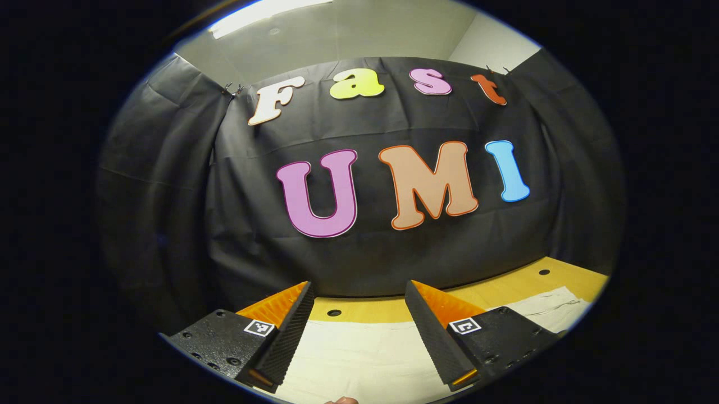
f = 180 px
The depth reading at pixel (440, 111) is five hundred forty-three millimetres.
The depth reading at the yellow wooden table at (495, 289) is four hundred thirty-four millimetres.
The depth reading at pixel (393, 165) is five hundred thirty-seven millimetres.
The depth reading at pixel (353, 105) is five hundred sixty-nine millimetres.
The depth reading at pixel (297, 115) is five hundred eighty-six millimetres.
